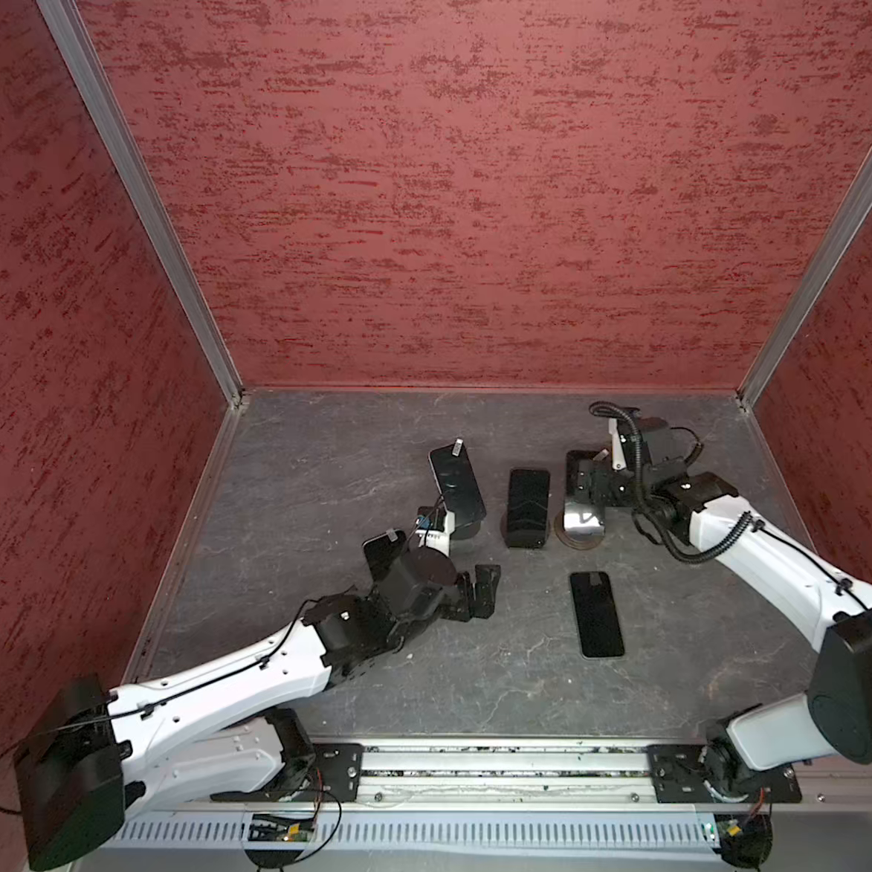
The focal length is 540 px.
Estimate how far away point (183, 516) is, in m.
1.08
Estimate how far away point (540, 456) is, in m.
1.12
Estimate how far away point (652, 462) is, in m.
0.67
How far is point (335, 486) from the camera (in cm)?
107.0
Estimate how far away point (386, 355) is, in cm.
118.7
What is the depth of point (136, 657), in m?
0.91
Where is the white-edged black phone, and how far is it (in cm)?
(600, 630), 88.5 cm
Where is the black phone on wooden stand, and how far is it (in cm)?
(528, 489), 95.1 cm
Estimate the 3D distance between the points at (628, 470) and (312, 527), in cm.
60.4
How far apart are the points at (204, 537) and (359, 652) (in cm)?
61.0
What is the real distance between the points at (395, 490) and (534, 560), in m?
0.30
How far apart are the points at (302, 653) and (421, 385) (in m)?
0.82
